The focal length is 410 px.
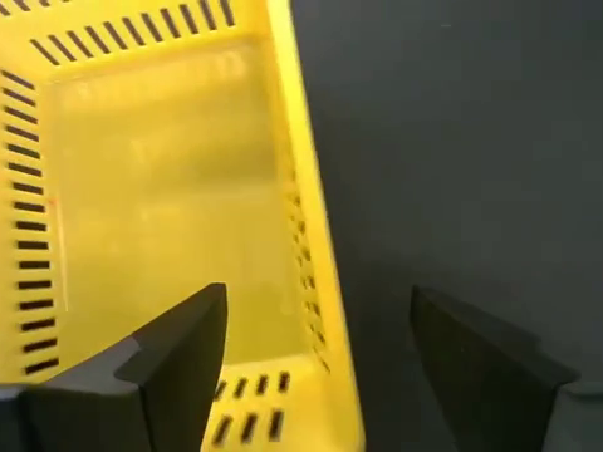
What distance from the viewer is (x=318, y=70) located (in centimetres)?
16.1

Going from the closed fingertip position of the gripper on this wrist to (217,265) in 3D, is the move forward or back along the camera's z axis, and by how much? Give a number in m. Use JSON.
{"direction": "forward", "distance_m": 0.042}

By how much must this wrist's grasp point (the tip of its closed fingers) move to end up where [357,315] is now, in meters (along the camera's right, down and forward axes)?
(0.015, 0.013, 0.040)

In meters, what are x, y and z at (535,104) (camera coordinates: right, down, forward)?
(0.087, -0.045, 0.155)

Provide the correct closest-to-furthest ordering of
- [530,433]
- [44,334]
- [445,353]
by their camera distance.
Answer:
[530,433], [445,353], [44,334]

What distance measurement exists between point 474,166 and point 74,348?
165 millimetres

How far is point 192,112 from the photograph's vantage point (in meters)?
0.159

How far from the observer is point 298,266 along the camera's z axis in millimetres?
148

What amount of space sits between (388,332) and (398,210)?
45 mm

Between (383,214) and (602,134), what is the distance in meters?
0.084

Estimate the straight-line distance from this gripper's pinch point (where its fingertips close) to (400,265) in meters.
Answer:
0.052

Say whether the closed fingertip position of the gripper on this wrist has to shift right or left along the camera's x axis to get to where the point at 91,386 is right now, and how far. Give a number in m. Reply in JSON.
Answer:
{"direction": "left", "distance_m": 0.034}

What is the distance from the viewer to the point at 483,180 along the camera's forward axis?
6.03 inches

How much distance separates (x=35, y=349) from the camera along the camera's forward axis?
135 millimetres

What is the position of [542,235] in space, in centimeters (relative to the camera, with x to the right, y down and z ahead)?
(8.7, 0.3, 15.0)

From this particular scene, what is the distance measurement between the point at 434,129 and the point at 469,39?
0.127 feet

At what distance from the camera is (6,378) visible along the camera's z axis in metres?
0.120

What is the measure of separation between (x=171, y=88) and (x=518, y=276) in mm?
149

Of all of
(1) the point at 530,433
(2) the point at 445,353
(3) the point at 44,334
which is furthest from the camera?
(3) the point at 44,334

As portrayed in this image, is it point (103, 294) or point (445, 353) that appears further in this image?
point (103, 294)

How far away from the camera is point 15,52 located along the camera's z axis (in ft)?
0.451

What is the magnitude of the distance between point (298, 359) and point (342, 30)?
127mm

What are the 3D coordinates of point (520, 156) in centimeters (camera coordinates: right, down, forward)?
(8.1, -2.6, 15.3)

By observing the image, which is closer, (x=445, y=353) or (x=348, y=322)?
(x=445, y=353)

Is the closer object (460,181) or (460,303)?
(460,303)

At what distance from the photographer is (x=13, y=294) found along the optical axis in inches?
5.01

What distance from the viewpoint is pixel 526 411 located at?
0.064 m
